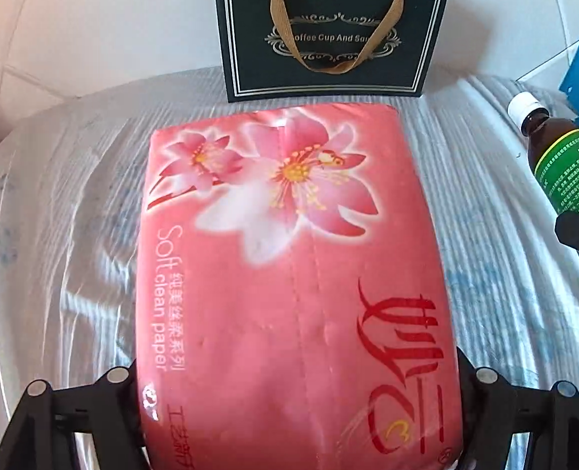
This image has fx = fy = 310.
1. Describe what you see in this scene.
A pinkish-red pack of paper tissues with flowers printed on it sits between the black gripper fingers. Behind it is a black bag with a gold-brown ribbon handle, and a brown bottle with a green label is off to the right. Everything is over a wrinkled, silvery-grey sheet.
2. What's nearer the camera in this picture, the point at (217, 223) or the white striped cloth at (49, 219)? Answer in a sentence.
Weighing the point at (217, 223) against the white striped cloth at (49, 219) for camera distance, the nearer is the point at (217, 223).
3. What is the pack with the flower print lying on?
It is lying on a wrinkled, silvery-grey sheet.
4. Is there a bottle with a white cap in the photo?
Yes, there is a dark bottle with a white cap on the right side.
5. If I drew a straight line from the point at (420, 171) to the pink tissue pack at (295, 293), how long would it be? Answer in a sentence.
Measured in 3D, the distance from the point at (420, 171) to the pink tissue pack at (295, 293) is 28.5 cm.
